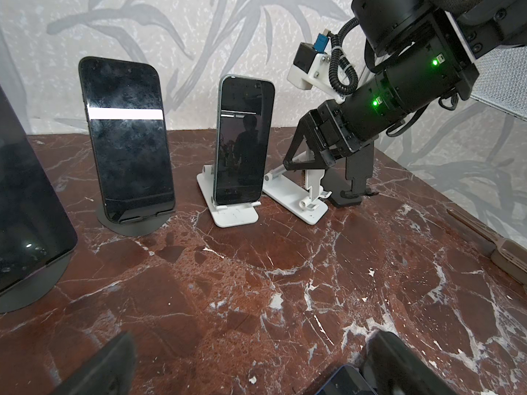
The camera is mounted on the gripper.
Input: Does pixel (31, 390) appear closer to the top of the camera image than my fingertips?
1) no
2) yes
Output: 1)
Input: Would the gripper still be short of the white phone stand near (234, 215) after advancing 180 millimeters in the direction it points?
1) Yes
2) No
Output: 1)
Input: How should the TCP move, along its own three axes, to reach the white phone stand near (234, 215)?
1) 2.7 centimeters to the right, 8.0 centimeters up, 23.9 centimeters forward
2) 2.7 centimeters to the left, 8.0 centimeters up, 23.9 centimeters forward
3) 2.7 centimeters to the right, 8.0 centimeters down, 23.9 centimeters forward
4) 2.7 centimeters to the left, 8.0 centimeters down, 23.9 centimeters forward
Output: 4)
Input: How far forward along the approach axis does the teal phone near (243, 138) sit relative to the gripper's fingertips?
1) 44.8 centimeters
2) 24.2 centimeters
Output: 2)
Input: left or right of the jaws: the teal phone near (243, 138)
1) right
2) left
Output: 2)
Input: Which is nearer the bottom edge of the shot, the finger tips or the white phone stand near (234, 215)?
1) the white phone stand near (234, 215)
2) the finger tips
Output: 2)
